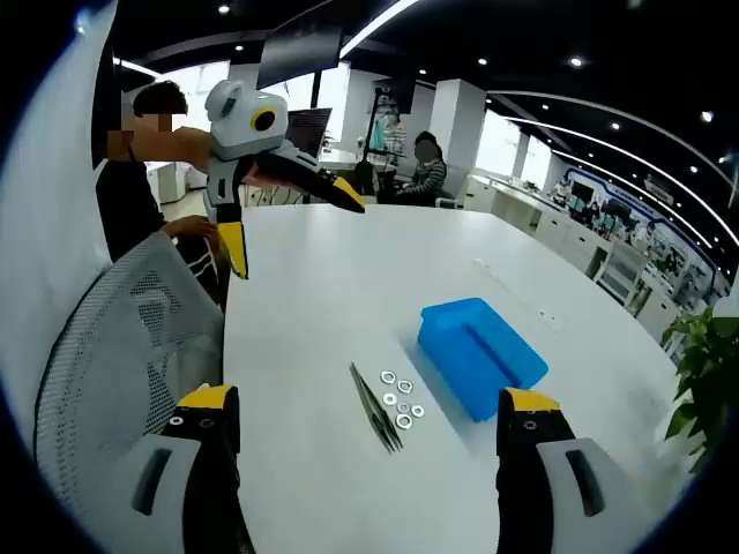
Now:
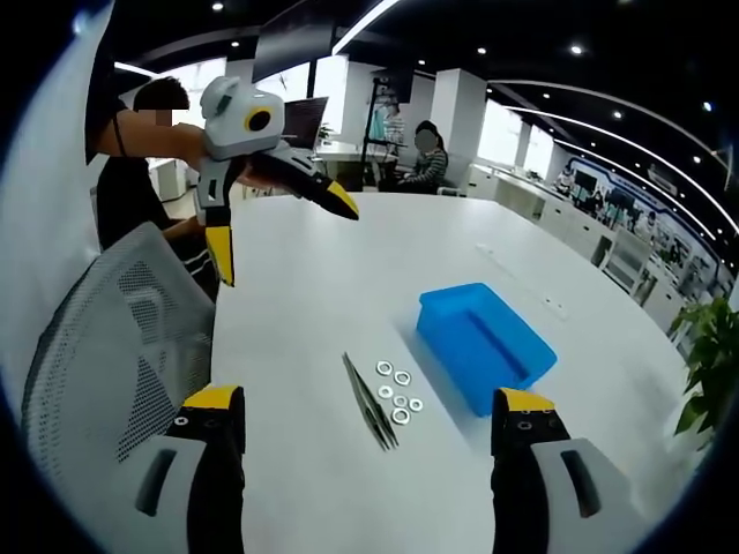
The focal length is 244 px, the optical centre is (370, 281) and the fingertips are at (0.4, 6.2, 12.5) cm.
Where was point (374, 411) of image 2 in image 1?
[380, 417]
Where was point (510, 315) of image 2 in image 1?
[506, 329]
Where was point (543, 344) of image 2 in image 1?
[535, 356]
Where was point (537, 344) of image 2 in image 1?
[530, 356]
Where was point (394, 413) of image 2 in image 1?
[398, 419]
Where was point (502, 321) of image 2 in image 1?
[498, 334]
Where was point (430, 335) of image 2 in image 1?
[430, 347]
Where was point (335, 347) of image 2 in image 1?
[340, 358]
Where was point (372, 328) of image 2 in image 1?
[376, 339]
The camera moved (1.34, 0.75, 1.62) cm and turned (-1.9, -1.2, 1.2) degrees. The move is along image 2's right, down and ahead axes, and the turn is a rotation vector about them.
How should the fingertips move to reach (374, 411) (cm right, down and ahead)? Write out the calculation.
Same point in image 1: (380, 417)
Lens distortion: significant, but it mostly cancels in the depth
With the camera's turn undone = (380, 417) rotated by (1.9, 1.2, -1.2) degrees = (388, 406)
Disparity in x = 388 − 374 = 14 px
Pixels from centre = 388 − 370 = 18 px
Depth = (focal length × move right − pixels from centre × move ahead) / disparity = (244 × 1.34 − 18 × 1.62) / 14 = (326.96 − 29.16) / 14 = 297.8 / 14 = 21.3 cm
Right of the camera ≈ 0.4 cm
Down from the camera ≈ 12.6 cm
From the fingertips = (right, down, depth) − fingertips = (0.4, 12.6, 21.3) − (0.4, 6.2, 12.5) = (0.0, 6.4, 8.8) cm
Is that point where the fingertips would close? no
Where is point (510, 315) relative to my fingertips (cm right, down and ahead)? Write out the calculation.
Same point in image 1: (506, 329)
Lens distortion: too large to triangulate
Estimated depth ≈ 29.3 cm
Right of the camera ≈ 19.3 cm
Down from the camera ≈ 4.7 cm
From the fingertips = (right, down, depth) − fingertips = (19.3, 4.7, 29.3) − (0.4, 6.2, 12.5) = (18.9, -1.5, 16.8) cm
Is that point where the fingertips would close? no
